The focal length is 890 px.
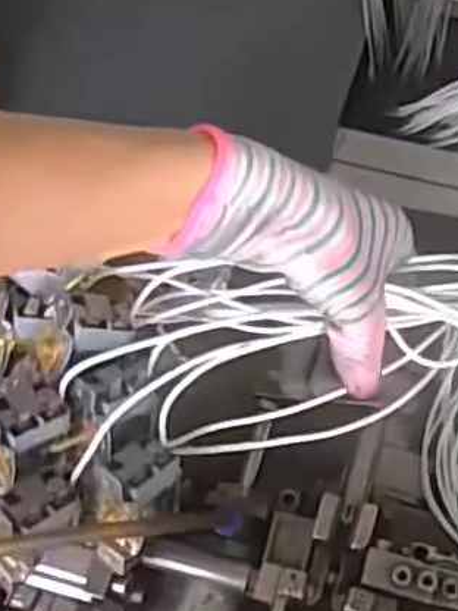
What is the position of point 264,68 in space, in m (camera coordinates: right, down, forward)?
(0.031, -0.192, 0.731)

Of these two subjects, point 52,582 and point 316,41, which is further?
point 316,41

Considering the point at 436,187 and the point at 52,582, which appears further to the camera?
the point at 436,187

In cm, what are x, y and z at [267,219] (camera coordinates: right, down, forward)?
(1.6, -3.3, 34.4)

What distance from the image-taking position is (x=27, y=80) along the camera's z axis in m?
0.749

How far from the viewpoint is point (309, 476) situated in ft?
1.683

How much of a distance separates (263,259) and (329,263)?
0.099 feet

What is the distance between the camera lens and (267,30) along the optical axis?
29.07 inches

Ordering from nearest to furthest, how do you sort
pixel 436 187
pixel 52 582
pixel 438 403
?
pixel 52 582, pixel 438 403, pixel 436 187

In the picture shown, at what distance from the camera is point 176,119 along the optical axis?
0.730m

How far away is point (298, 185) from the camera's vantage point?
34.8 cm

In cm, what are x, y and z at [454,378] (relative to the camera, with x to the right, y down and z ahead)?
(13.9, 4.5, 53.6)

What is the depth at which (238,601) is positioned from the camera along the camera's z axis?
468 mm

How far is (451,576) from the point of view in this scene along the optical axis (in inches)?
16.80

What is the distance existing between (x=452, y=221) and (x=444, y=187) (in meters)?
0.030

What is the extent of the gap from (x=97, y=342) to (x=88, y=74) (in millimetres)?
395

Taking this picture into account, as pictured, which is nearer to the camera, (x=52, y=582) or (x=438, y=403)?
(x=52, y=582)

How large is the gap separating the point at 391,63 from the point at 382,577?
1.510ft

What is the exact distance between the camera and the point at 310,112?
70.2cm

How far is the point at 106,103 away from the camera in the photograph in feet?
2.419

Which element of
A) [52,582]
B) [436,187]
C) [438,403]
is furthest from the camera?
[436,187]

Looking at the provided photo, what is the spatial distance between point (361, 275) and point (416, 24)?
1.358ft

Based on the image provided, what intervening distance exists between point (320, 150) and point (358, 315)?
1.115ft
